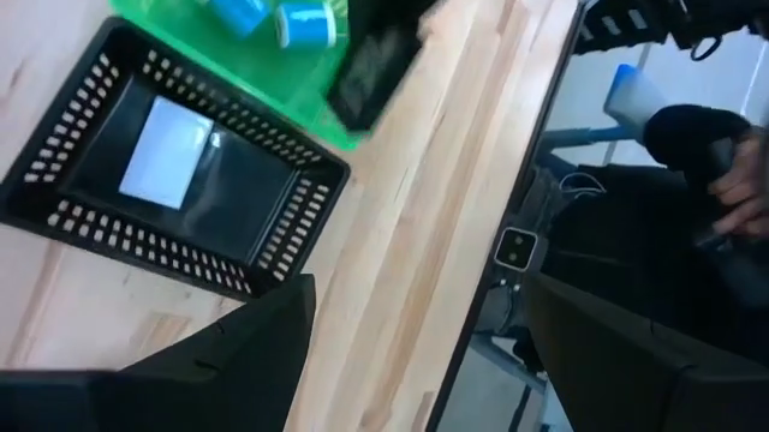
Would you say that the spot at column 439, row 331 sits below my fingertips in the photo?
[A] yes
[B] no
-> A
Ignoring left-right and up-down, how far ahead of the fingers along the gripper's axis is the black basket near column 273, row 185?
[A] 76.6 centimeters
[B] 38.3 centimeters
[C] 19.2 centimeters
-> C
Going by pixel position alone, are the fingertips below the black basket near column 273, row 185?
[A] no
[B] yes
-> B
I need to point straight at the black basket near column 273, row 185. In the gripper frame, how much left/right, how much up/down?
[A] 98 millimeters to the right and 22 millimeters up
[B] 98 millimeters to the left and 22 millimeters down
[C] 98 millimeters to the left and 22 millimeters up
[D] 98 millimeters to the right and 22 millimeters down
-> B
